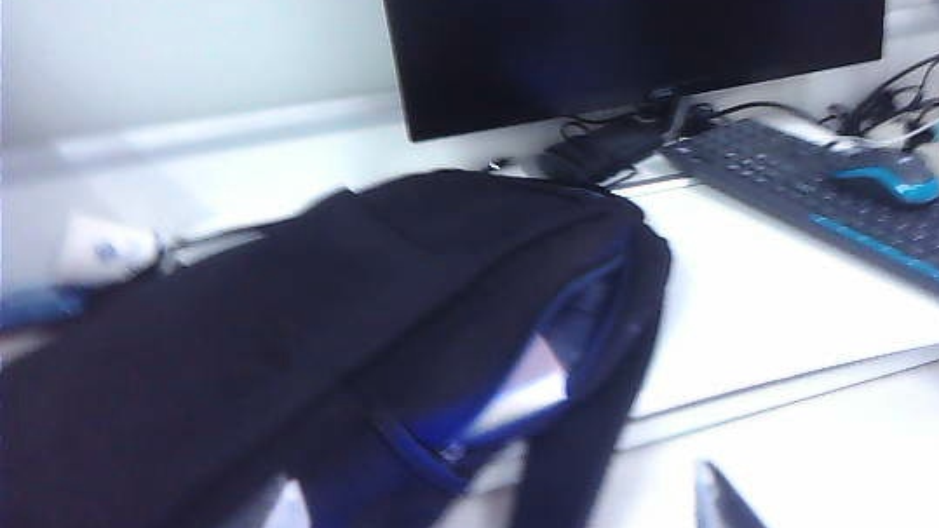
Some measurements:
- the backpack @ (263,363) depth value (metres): 0.47
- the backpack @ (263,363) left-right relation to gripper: left
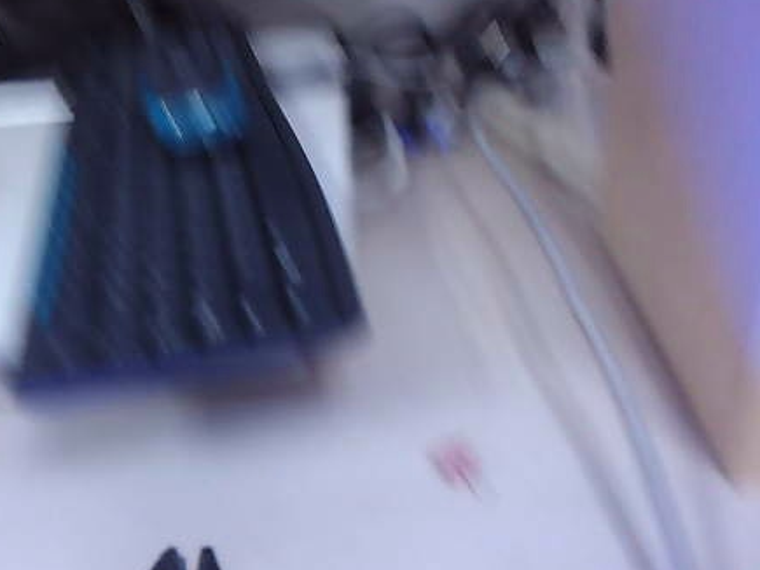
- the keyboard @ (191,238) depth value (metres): 0.37
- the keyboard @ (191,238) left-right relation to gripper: left
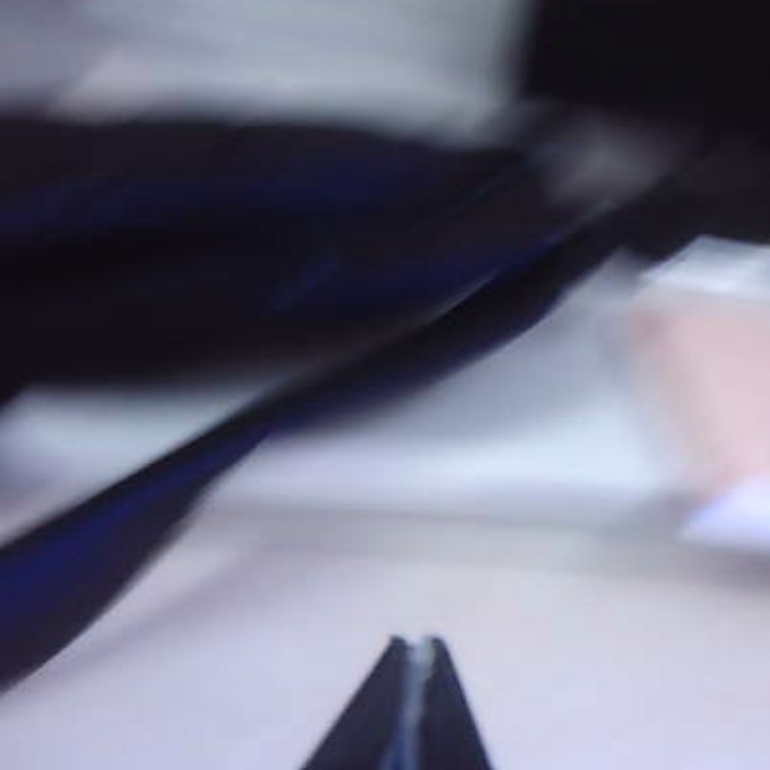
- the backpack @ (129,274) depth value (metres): 0.34
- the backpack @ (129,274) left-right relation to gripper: left
